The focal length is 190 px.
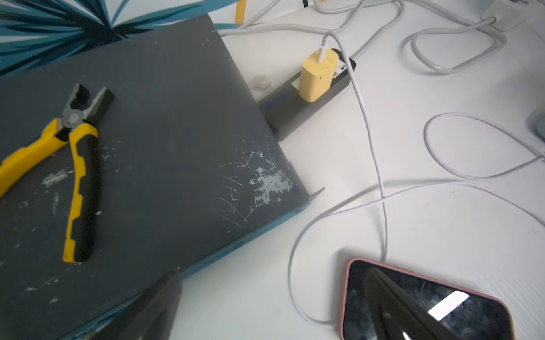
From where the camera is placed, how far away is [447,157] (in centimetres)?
25.1

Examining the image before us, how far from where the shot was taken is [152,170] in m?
0.193

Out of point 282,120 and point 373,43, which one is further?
point 373,43

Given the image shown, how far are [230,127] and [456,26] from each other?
1.511 ft

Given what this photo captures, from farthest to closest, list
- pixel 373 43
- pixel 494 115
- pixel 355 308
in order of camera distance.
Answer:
pixel 373 43 → pixel 494 115 → pixel 355 308

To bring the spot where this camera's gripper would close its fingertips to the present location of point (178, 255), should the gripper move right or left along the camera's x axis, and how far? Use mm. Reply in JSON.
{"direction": "left", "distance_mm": 83}

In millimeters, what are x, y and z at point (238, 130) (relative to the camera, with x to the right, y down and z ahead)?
(-37, -40, 210)

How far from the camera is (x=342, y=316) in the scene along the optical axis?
17.6cm

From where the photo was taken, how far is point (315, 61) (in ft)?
0.715

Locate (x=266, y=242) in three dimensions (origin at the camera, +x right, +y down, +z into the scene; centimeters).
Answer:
(-0.6, 7.7, 21.4)

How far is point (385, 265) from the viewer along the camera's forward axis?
19.2cm

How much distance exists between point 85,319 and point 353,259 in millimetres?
237

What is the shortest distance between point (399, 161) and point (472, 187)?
0.088 m

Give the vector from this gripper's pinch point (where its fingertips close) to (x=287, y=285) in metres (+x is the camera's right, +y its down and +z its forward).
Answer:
(0.016, 0.063, 0.103)

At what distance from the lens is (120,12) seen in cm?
27.3

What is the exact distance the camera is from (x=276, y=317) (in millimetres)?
188

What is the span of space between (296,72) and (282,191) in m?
0.213

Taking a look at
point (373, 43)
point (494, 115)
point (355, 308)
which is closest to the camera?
point (355, 308)

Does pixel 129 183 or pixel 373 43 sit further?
pixel 373 43

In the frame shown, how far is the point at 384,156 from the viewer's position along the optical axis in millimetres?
253

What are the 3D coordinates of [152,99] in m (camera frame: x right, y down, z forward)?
(-0.139, -0.076, 0.221)

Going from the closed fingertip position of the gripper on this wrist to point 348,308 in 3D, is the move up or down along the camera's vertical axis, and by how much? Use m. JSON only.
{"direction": "down", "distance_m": 0.072}

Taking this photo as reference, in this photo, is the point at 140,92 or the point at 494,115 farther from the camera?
the point at 494,115

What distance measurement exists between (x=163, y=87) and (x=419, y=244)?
0.340m

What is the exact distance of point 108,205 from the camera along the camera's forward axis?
0.181 metres

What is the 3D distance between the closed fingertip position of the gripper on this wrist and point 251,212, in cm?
8.9

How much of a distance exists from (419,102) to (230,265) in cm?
33.7
